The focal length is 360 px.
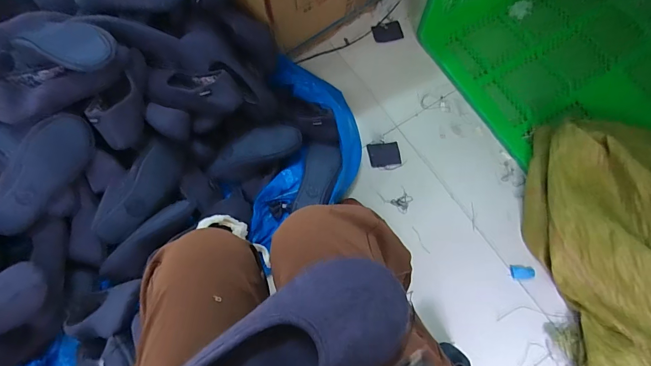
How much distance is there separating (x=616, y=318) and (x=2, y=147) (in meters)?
1.257

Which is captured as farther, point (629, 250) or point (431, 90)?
point (431, 90)

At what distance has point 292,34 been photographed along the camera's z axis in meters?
0.897

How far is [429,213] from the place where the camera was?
0.856 m

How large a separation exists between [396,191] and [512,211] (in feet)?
0.923

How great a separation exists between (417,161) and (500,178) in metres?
0.205

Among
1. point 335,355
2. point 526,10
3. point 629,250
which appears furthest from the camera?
point 526,10

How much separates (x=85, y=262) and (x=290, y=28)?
2.297ft

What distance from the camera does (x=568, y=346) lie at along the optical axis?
762 millimetres

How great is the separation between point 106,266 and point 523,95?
1069 millimetres

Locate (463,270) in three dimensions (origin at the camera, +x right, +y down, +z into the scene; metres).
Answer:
(0.312, 0.198, 0.814)

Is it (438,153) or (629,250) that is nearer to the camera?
(629,250)

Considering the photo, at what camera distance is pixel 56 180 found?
0.722m

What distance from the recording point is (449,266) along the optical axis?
81.8 centimetres

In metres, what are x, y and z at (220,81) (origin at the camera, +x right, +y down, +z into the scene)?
(-0.221, -0.214, 0.757)

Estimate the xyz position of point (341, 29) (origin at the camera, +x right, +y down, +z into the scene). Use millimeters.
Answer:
(47, -441, 1033)

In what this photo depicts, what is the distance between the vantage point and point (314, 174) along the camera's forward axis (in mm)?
816

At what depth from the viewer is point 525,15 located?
1010 mm

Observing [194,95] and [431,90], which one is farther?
[431,90]

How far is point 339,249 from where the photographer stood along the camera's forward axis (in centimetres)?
35.4

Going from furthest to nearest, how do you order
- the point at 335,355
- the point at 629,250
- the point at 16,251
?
the point at 16,251 > the point at 629,250 > the point at 335,355

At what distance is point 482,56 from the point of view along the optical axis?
0.986m

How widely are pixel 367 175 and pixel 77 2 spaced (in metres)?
0.782
